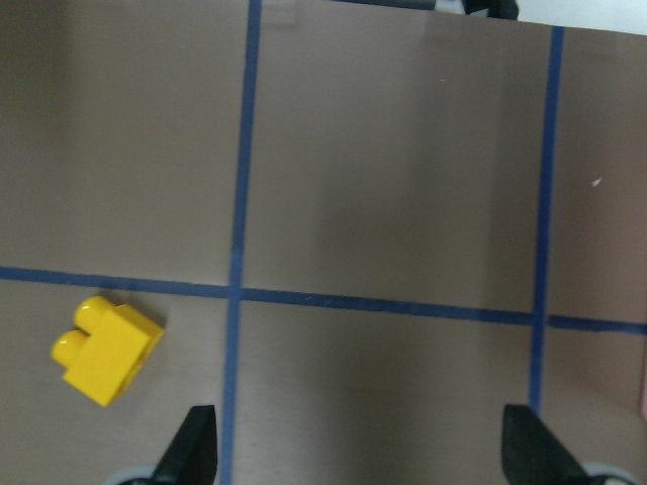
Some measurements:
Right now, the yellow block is 9.8 inches from the gripper tips.
